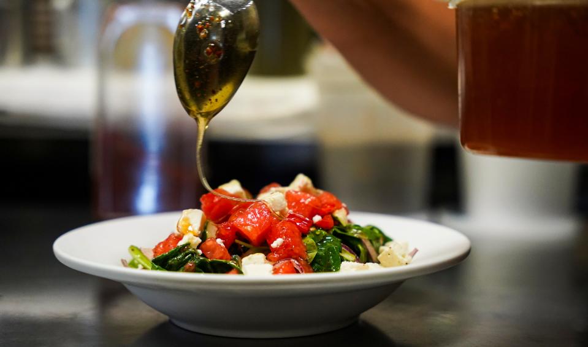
The real-world distance between the bowl rim seen at 224,279 and the white bowl seen at 255,292 is approximately 19mm.
End to end, the white bowl seen at 255,292 spans about 224mm.
Tip to tip, the bowl rim seen at 224,279 measures about 217mm.
